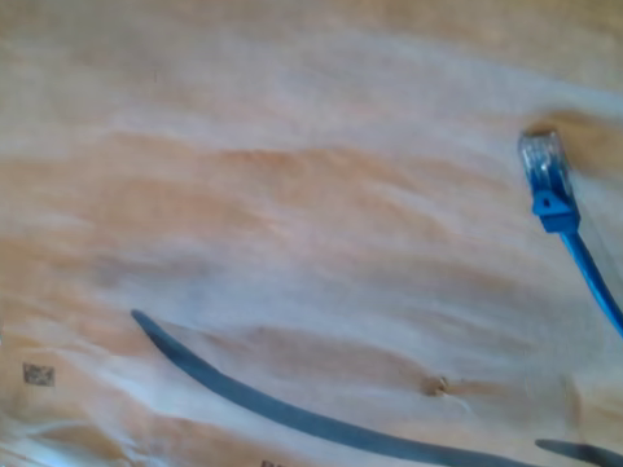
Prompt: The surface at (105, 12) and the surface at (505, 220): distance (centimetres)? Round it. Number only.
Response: 16

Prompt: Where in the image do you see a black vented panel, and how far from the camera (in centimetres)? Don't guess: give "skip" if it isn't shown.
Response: skip

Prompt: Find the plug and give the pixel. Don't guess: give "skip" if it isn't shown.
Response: (542, 167)

